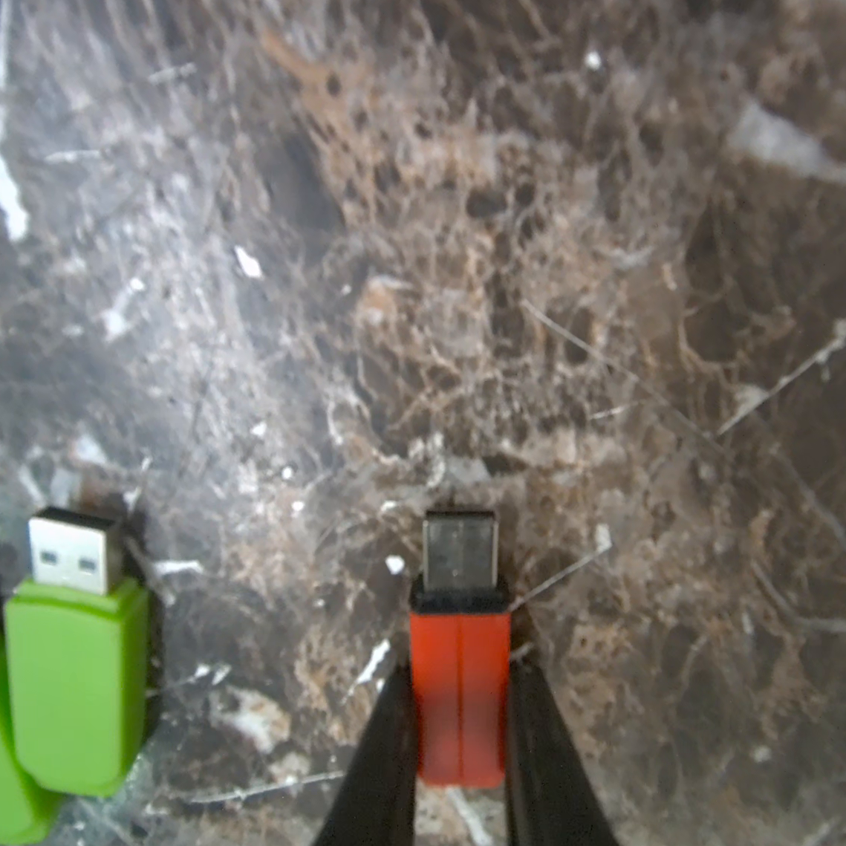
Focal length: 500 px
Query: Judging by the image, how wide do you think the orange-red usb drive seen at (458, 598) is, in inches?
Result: It measures about 0.7 inches.
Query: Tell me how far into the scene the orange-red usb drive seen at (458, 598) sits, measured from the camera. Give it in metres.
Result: The camera is 0.083 metres from the orange-red usb drive seen at (458, 598).
